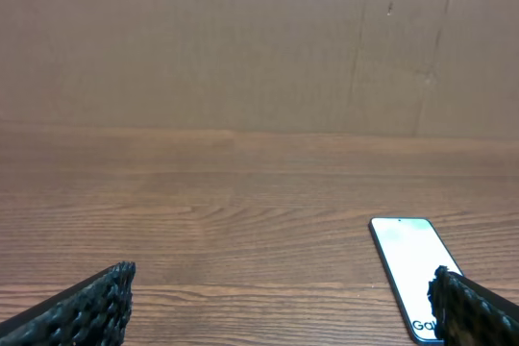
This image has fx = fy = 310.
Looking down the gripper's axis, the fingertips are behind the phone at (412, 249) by 19.7 cm.
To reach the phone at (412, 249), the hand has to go right.
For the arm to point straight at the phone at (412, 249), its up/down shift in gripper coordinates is 15.0 cm down.
